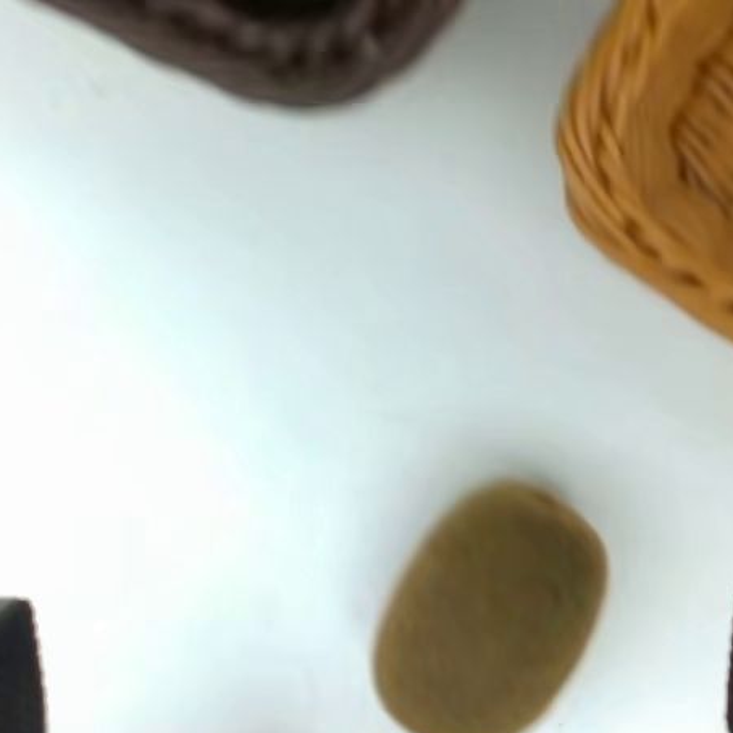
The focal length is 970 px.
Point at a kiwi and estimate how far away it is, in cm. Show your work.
Position in the image: (490, 614)
Edge pixels: (407, 566), (571, 669)
Apparent size = √((571 - 407)² + (669 - 566)²) = 194 px
Physical size ≈ 5.6 cm
Depth = focal length · physical size / apparent size = 970 · 5.6 / 194 = 28.0 cm
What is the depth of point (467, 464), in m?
0.32
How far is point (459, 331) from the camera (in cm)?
31.2
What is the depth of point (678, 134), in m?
0.28
